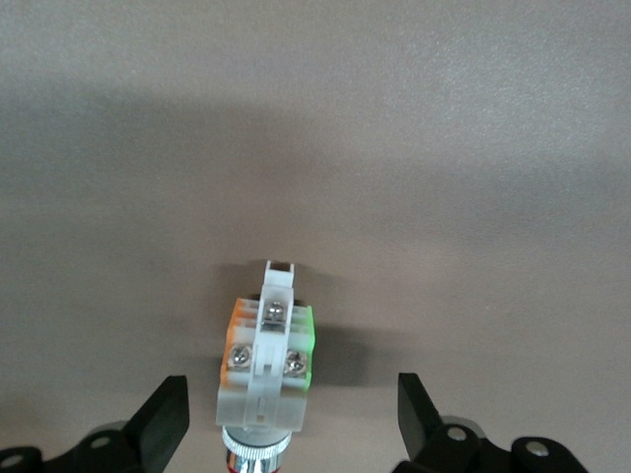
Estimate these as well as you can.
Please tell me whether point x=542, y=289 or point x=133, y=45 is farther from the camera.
point x=542, y=289
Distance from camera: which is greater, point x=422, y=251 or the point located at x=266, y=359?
point x=422, y=251
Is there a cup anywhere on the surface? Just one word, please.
No
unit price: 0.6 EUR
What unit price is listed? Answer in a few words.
0.6 EUR
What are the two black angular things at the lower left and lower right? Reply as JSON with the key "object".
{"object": "gripper fingers"}
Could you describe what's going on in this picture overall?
A white plastic electrical part with screw terminals, an orange side and a green side lies on a plain greyish-beige surface. Two black gripper fingers reach in from the bottom corners, one on each side of it. The part casts soft shadows, and the rest of the surface is empty.
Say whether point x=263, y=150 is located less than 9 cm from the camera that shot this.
no
